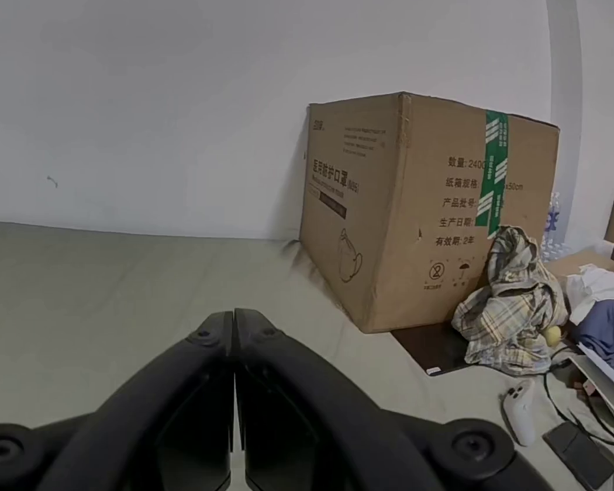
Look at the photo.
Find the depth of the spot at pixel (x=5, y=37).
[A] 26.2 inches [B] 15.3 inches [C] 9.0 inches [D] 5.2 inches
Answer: A
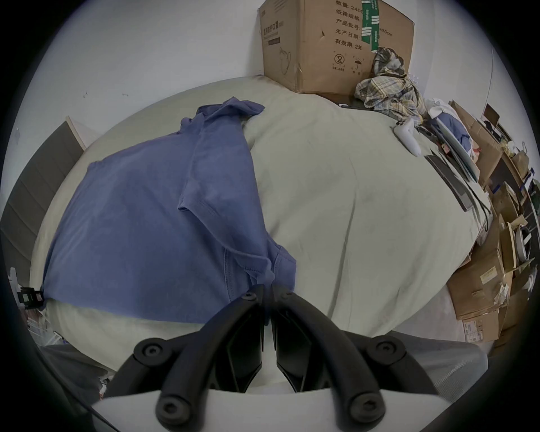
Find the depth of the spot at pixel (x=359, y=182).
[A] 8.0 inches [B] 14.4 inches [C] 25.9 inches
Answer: A
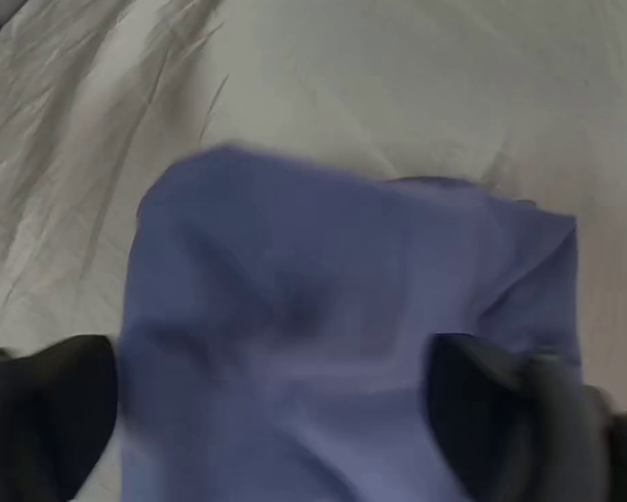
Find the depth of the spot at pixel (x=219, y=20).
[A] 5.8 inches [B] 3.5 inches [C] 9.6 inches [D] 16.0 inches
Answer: C
